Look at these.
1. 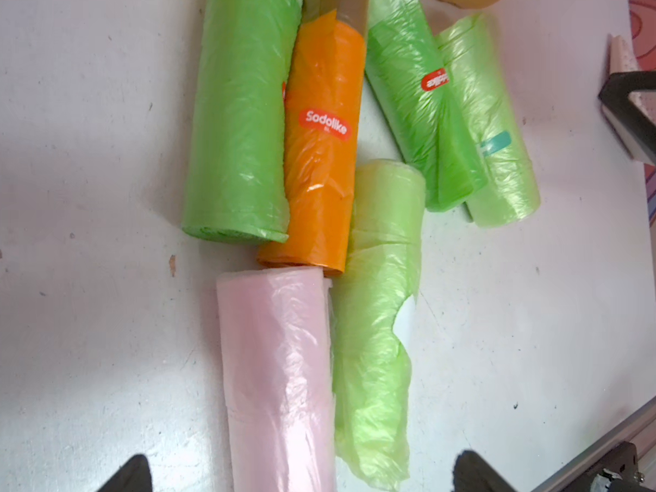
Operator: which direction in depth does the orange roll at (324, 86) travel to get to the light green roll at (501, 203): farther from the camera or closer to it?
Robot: Farther
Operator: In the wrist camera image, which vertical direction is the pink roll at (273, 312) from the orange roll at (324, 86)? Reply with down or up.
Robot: Down
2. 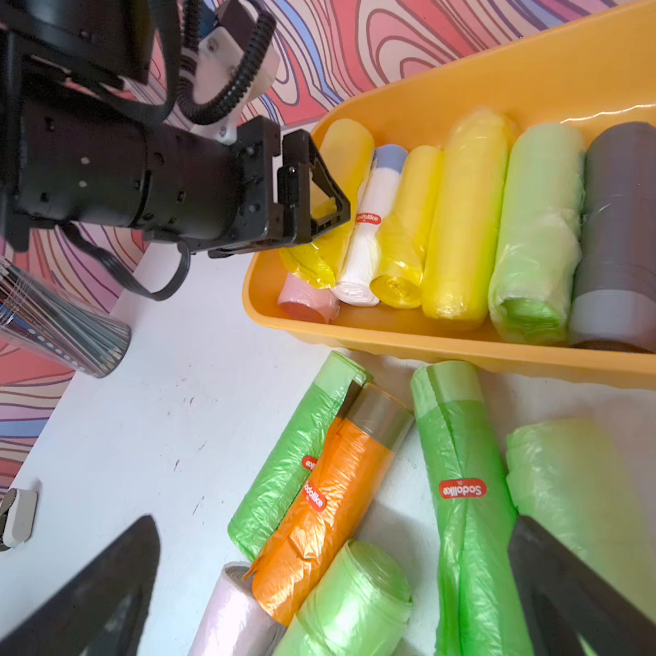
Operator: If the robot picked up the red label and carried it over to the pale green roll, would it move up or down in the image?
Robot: Up
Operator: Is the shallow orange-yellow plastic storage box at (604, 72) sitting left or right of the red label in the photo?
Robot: Right
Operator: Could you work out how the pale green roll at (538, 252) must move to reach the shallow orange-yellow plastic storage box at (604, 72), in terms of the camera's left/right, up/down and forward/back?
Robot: 8.2 cm to the right; 13.8 cm up; 5.6 cm forward
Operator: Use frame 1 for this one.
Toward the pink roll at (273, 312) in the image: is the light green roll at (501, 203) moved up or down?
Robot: Down
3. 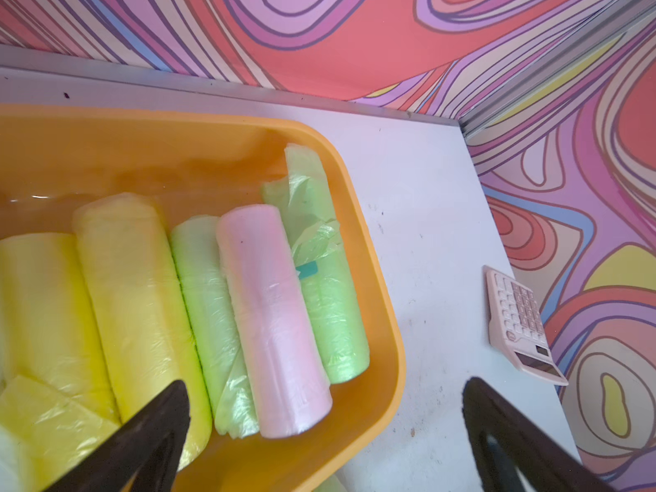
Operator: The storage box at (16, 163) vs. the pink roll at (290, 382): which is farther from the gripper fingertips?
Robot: The storage box
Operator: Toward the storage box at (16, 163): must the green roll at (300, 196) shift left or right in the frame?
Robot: Left
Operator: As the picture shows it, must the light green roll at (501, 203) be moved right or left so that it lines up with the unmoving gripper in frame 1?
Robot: Left
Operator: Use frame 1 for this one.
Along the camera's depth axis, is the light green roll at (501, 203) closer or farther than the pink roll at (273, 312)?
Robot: Farther
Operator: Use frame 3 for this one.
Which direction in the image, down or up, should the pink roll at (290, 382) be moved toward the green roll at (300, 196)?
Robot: Up
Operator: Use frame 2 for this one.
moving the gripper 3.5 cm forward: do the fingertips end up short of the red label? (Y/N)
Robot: Y
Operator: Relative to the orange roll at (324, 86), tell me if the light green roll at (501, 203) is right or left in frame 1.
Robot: Right
